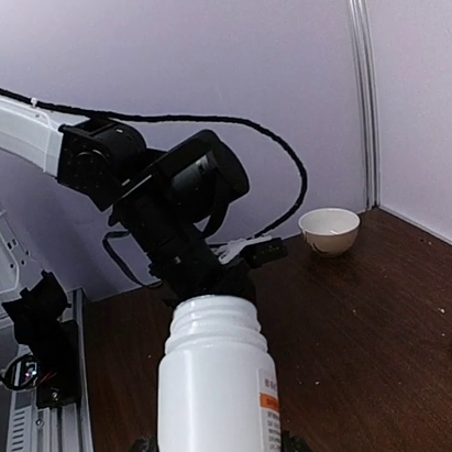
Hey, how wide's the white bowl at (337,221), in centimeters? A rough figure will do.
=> roughly 10 centimeters
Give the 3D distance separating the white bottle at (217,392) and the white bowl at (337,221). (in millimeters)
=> roughly 666 millimeters
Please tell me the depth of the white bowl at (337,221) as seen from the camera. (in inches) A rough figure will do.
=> roughly 28 inches
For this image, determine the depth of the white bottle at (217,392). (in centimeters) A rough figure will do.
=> roughly 8 centimeters
